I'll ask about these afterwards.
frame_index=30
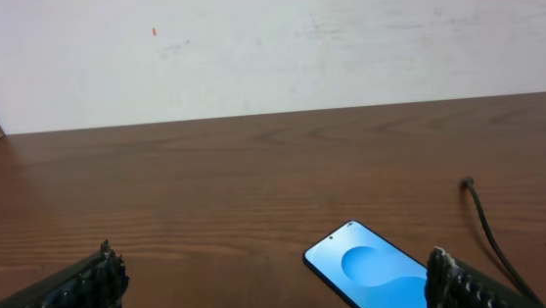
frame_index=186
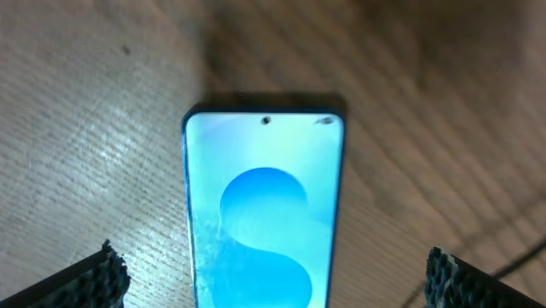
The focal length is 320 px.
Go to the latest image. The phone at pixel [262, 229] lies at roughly 16.2 cm from the camera.
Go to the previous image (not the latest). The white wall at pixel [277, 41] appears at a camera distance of 55.4 cm.
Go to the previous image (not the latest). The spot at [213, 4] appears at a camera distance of 52.5 cm.
